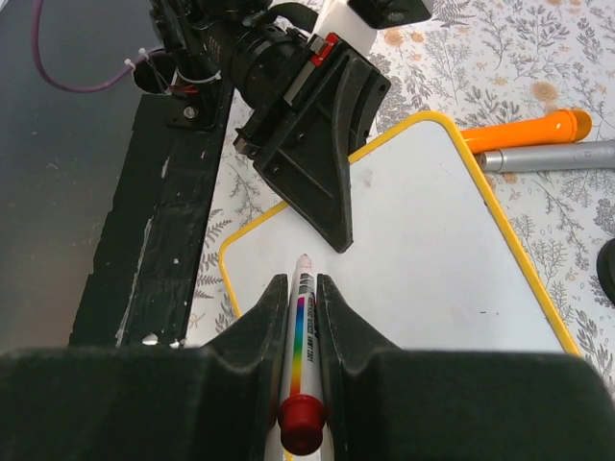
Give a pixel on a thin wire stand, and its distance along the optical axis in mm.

not visible

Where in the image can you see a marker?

x=304, y=317

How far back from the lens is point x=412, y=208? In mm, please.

approx. 227 millimetres

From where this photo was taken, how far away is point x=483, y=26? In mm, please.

approx. 615 millimetres

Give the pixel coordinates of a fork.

not in frame

